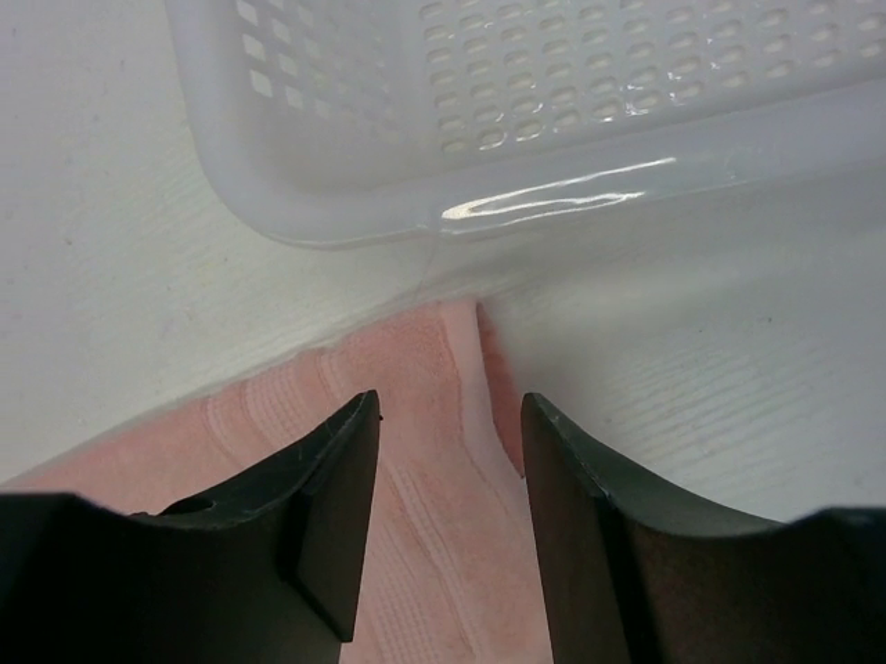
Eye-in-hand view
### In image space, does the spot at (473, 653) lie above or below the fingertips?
below

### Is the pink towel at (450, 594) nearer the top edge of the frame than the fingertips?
no

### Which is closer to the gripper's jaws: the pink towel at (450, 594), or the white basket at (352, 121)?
white basket

